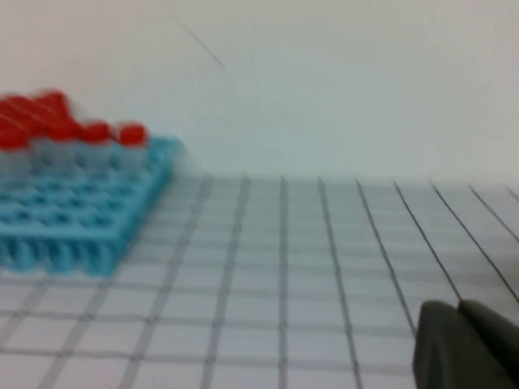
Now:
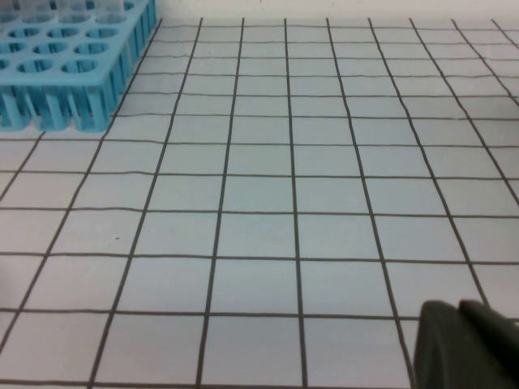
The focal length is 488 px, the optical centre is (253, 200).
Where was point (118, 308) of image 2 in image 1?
out of view
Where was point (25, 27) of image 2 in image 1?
[52, 183]
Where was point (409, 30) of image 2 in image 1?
[394, 191]
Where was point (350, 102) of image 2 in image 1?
[338, 255]
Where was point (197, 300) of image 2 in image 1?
out of view
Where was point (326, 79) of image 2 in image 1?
[316, 233]
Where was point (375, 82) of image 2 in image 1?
[361, 237]
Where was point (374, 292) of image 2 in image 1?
out of view
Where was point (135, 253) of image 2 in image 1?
out of view
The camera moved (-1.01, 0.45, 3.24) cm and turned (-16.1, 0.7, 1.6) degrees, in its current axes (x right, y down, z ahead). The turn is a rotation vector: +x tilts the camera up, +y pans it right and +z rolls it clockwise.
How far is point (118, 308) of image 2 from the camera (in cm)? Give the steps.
In image 1: out of view, so can't triangulate
Depth ≈ 24.9 cm
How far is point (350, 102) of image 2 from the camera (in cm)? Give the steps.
In image 1: (338, 255)
Lens distortion: small
Corrected for the turn = (338, 255) rotated by (16.1, -0.7, -1.6) degrees = (332, 115)
Disparity in x = 332 - 350 = -18 px
Pixels from centre = 332 - 253 = 79 px
Depth = (focal length · move right - pixels from centre · move ahead) / disparity = (488 · (-1.01) - 79 · 3.24) / (-18) = (-492.88 - 255.96) / (-18) = -748.84 / (-18) = 41.6 cm
